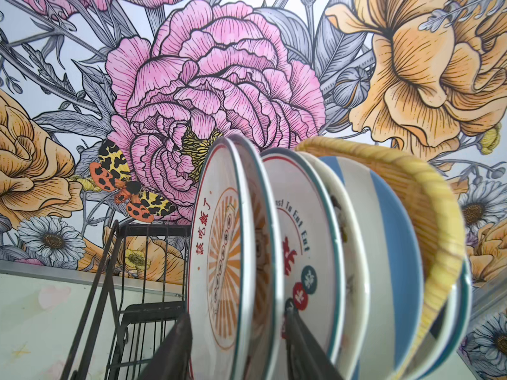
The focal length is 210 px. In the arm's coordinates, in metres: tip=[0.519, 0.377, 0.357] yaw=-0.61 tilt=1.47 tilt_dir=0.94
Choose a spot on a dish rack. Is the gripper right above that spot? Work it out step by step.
Dish rack: at (160, 363)
Going straight down, the gripper lands at: (235, 323)
Gap right in the image: about -0.027 m
Gap up in the image: about -0.023 m
Image right, in the arm's axes = (cos(yaw), sin(yaw)) = (cos(-0.61), sin(-0.61)) = (0.820, -0.573)
Image up, in the arm's axes = (-sin(yaw), cos(yaw)) = (0.573, 0.820)
Move = gap right * image right + gap up * image up = -0.027 * (0.820, -0.573) + (-0.023) * (0.573, 0.820) = (-0.035, -0.003) m
New position = tip + move = (0.519, 0.377) + (-0.035, -0.003) = (0.484, 0.374) m
Length of the move = sqrt((-0.035)^2 + (-0.003)^2) = 0.035 m
Lined up (within 0.02 m)? 0.035 >= 0.02, so no
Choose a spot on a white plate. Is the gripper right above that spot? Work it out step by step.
White plate: at (222, 255)
Going straight down, the gripper lands at: (235, 323)
Gap right in the image: about -0.005 m
Gap up in the image: about 0.063 m
Image right, in the arm's axes = (cos(yaw), sin(yaw)) = (cos(-0.61), sin(-0.61)) = (0.820, -0.573)
Image up, in the arm's axes = (-sin(yaw), cos(yaw)) = (0.573, 0.820)
Move = gap right * image right + gap up * image up = -0.005 * (0.820, -0.573) + 0.063 * (0.573, 0.820) = (0.032, 0.055) m
New position = tip + move = (0.519, 0.377) + (0.032, 0.055) = (0.551, 0.432) m
Length of the move = sqrt(0.032^2 + 0.055^2) = 0.064 m
Lined up (within 0.02 m)? 0.064 >= 0.02, so no
